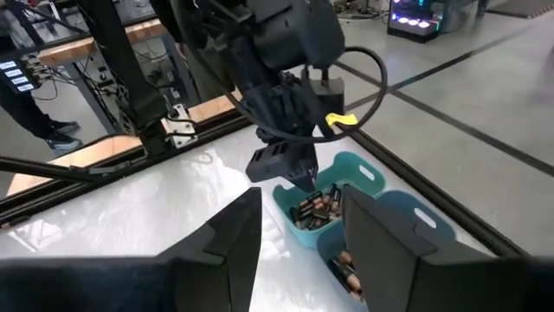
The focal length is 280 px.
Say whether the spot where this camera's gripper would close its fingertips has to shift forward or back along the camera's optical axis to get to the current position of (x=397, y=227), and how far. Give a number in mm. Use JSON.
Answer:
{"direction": "back", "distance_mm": 38}

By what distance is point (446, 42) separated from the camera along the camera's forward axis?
2692 millimetres

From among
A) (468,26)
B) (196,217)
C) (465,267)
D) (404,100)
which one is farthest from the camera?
(468,26)

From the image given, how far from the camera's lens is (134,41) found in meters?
1.567

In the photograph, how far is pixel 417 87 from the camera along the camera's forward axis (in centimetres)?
219.9

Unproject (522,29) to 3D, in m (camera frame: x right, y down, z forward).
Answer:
(2.317, -1.166, 2.620)

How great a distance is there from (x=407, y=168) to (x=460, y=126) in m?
1.617

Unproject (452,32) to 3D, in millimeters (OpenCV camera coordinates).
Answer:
(1786, -1232, 2824)

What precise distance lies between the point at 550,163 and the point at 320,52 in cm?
183.0

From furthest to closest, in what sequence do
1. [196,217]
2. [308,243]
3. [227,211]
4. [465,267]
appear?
[196,217] > [308,243] > [227,211] > [465,267]

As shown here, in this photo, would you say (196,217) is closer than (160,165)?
Yes

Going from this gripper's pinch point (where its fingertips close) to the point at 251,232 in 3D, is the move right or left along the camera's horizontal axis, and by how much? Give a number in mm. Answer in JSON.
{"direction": "left", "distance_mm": 18}

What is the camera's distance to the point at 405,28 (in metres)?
2.879

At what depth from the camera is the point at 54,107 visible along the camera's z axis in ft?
9.268

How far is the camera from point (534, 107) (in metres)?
1.786

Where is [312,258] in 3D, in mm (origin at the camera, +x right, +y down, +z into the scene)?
(51, 147, 393)

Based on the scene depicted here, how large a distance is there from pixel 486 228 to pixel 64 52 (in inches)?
76.89

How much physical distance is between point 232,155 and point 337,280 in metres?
0.329

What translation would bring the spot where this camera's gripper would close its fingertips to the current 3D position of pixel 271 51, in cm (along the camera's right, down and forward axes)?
(-1.5, -11.3, 14.9)

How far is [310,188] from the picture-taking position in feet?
1.206

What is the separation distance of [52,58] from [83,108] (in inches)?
55.46

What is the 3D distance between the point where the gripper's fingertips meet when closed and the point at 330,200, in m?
0.354

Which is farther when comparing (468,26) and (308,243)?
(468,26)

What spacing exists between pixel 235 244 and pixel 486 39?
3.384 metres

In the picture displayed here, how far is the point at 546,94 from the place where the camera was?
1.853 meters

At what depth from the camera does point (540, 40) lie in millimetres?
2413

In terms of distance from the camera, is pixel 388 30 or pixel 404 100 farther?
pixel 388 30
